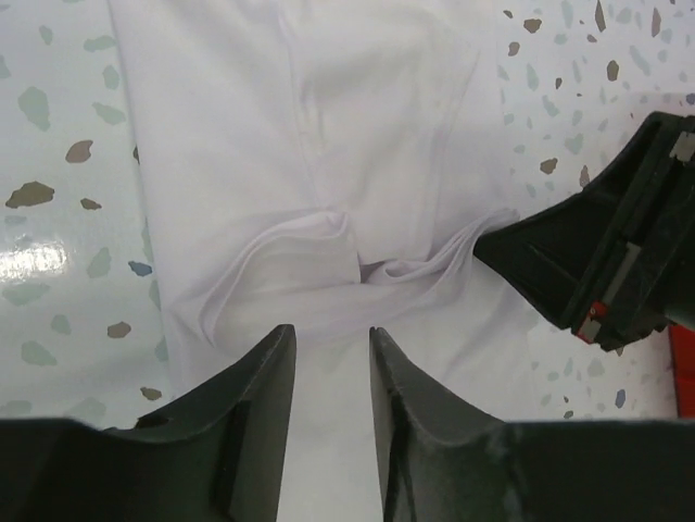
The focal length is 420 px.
1. Does the spot at 164,389 sit beyond the 10 cm mark from the camera? Reply YES or NO.
YES
2. Could you estimate how far the spot at 488,181 is from the camera? Reply in plain English.
As far as I can tell, the spot at 488,181 is 29.8 cm from the camera.
3. Distance from camera to the spot at 589,111: does it exceed 49 cm? Reply YES or NO.
NO
4. What is the depth value of the spot at 502,378? Reply in plain English.
The distance from the camera to the spot at 502,378 is 29.8 cm.
